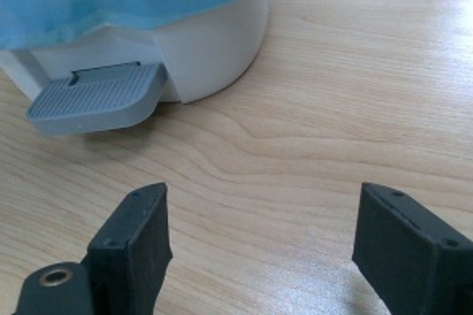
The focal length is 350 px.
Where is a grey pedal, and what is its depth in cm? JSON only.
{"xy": [105, 99], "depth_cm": 16.5}
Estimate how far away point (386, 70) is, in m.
0.183
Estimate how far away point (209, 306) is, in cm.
12.7
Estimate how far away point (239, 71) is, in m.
0.198
